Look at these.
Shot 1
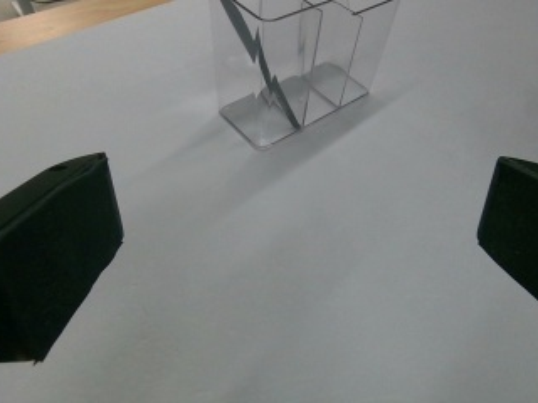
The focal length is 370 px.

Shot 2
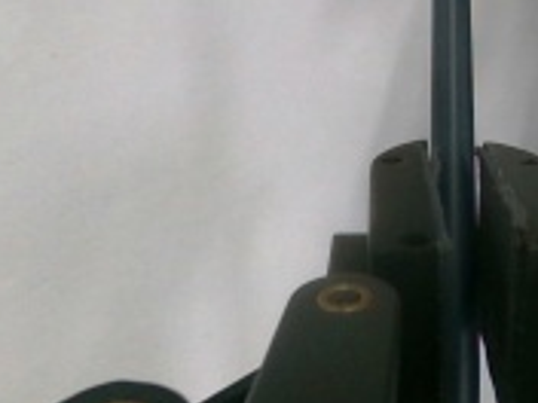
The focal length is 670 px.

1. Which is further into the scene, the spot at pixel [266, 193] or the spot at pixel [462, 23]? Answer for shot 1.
The spot at pixel [462, 23]
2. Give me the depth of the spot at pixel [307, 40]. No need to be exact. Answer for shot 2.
Roughly 193 mm
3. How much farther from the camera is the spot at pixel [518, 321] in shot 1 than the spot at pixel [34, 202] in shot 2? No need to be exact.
39 mm
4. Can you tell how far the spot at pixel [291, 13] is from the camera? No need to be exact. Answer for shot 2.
Roughly 195 mm
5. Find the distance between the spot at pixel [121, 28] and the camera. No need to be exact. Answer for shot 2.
Roughly 185 mm
